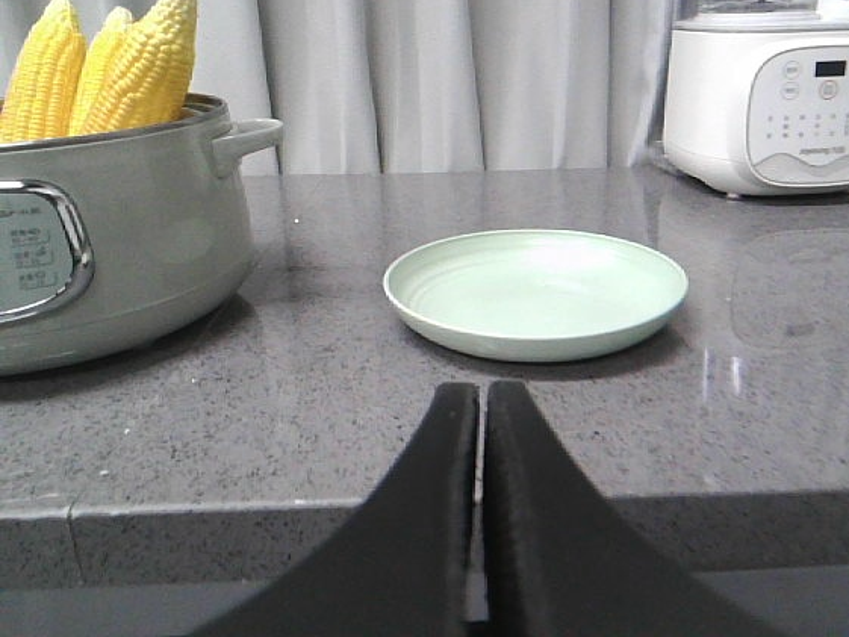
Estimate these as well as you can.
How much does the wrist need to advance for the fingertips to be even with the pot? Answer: 28.6 cm
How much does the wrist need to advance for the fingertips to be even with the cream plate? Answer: 36.5 cm
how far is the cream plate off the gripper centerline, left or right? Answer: right by 3.2 cm
